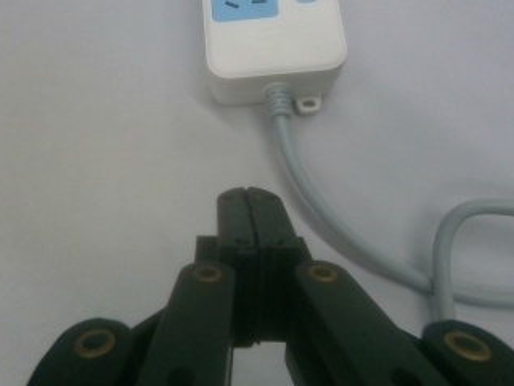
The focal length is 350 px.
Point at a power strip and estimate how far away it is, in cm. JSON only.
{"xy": [275, 39], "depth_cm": 17.5}
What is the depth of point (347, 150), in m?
0.189
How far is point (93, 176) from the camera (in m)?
0.194
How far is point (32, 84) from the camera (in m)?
0.210
